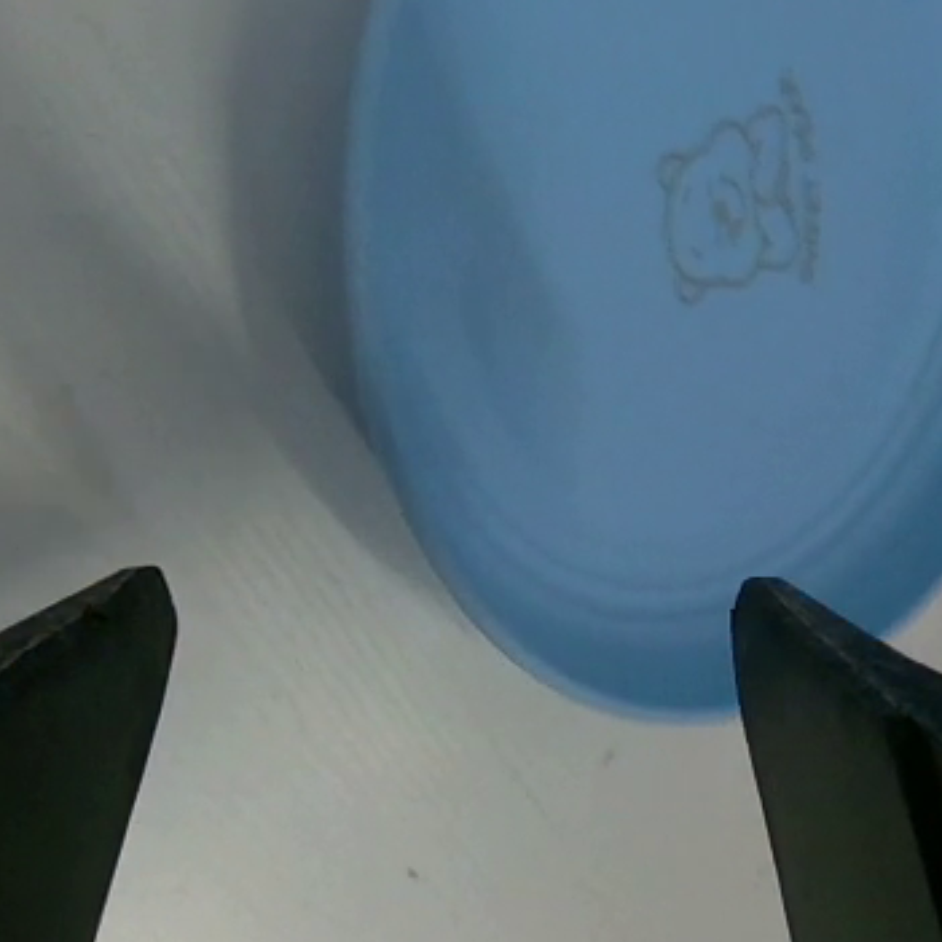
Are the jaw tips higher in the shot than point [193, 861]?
yes
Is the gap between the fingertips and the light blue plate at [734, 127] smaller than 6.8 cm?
no
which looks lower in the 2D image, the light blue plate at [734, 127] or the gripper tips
the gripper tips
